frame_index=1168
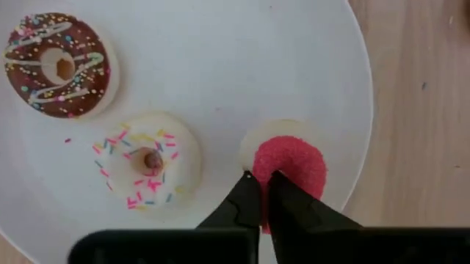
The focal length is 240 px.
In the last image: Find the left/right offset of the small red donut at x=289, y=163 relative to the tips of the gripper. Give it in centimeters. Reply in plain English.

The lateral move that lines the hand up with the small red donut at x=289, y=163 is 1.2 cm right.

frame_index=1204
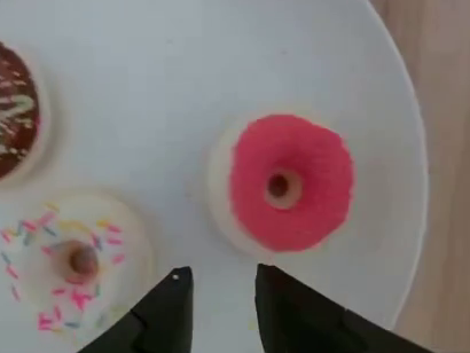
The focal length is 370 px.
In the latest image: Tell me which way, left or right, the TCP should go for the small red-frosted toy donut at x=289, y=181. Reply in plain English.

The small red-frosted toy donut at x=289, y=181 lies to the gripper's right.

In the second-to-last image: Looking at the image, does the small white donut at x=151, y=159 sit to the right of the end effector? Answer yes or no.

No

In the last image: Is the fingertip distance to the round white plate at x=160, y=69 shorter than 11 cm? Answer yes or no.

Yes

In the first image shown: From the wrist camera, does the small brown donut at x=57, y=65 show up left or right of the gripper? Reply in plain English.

With respect to the fingers, the small brown donut at x=57, y=65 is located on the left.

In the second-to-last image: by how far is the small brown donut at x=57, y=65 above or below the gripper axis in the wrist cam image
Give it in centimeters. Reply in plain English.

The up/down move of the end effector in its own frame that lines it up with the small brown donut at x=57, y=65 is 4.8 cm up.

